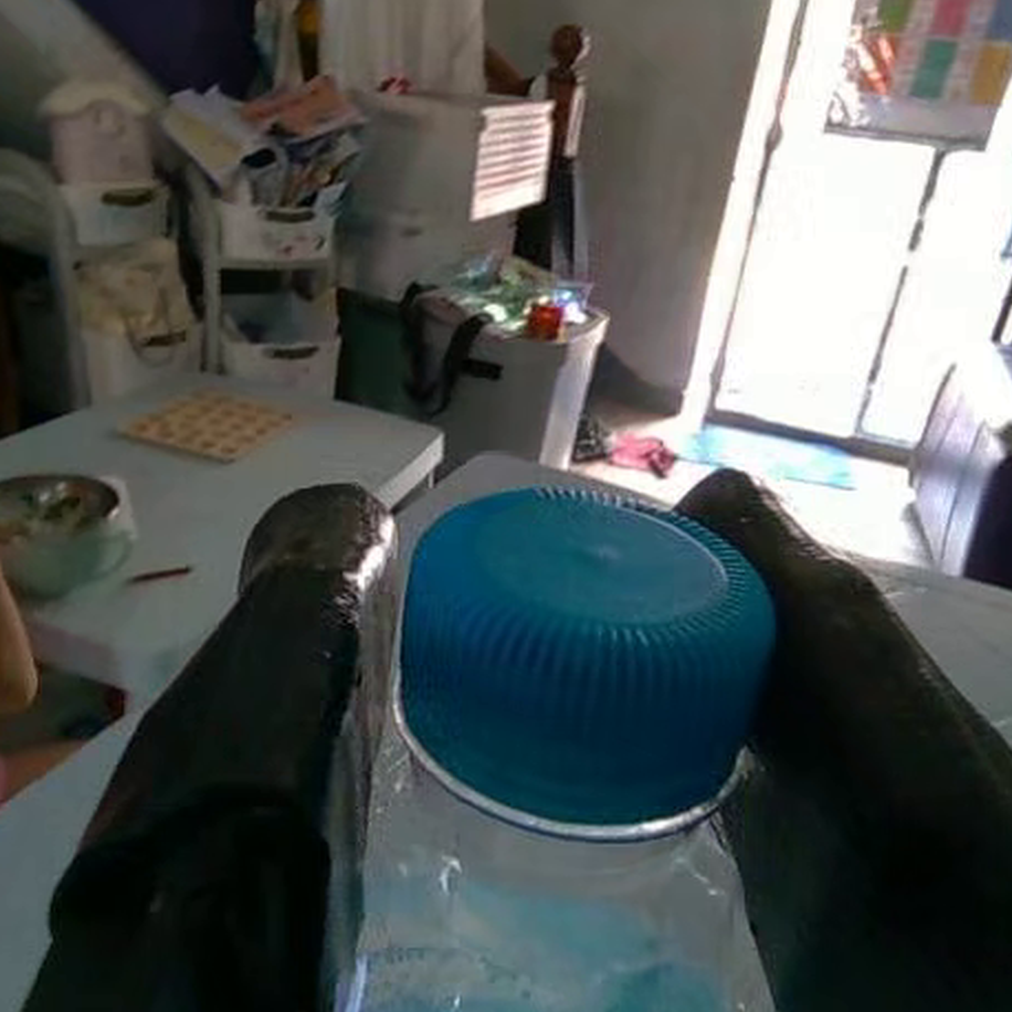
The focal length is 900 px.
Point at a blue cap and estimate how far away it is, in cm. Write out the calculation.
Location: (591, 633)
Opposite edges: (406, 619), (757, 699)
Apparent size = sqrt((757 - 406)**2 + (699 - 619)**2) = 360 px
True size ~ 2.8 cm
Distance from the camera = focal length * true size / apparent size = 900 * 2.8 / 360 = 7.0 cm
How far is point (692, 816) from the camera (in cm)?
7.3
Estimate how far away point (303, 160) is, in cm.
150.0
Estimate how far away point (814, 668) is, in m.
0.068
